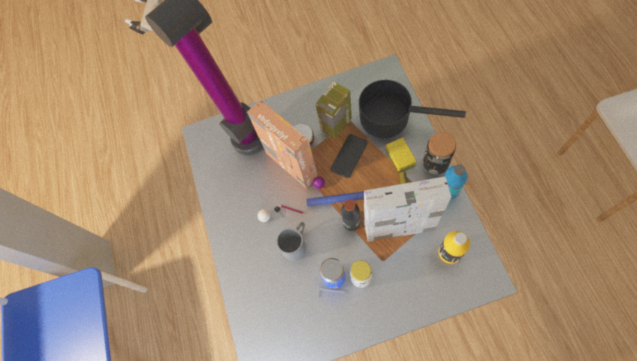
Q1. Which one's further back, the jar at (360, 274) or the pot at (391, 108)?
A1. As for the jar at (360, 274) and the pot at (391, 108), the farther away is the pot.

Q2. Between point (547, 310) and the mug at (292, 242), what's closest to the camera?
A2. In the comparison between point (547, 310) and the mug at (292, 242), the closer to the camera is the mug at (292, 242).

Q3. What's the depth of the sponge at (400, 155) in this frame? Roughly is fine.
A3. The z-distance from the camera to the sponge at (400, 155) is 1.4 metres.

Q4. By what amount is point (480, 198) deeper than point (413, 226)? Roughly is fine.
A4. The extra depth of point (480, 198) over point (413, 226) is 1.0 metres.

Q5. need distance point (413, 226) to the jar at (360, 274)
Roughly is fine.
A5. Point (413, 226) and the jar at (360, 274) are 0.2 metres apart.

